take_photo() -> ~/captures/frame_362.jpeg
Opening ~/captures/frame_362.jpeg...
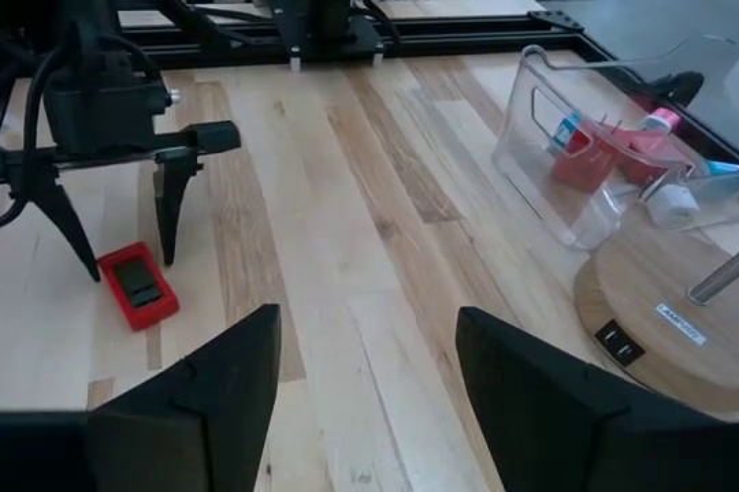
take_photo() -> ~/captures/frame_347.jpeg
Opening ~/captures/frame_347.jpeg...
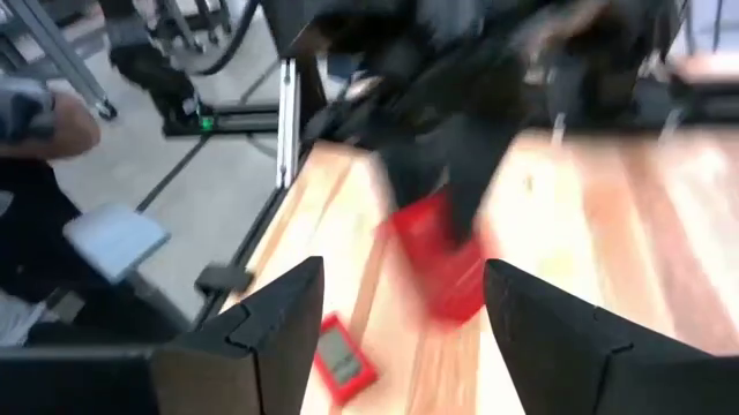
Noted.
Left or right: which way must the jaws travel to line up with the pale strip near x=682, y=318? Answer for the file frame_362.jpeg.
right
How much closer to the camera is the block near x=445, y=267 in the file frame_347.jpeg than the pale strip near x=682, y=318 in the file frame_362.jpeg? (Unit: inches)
5.3
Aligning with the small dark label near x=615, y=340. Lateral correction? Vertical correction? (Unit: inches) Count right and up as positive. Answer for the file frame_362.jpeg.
(+7.4, -4.5)
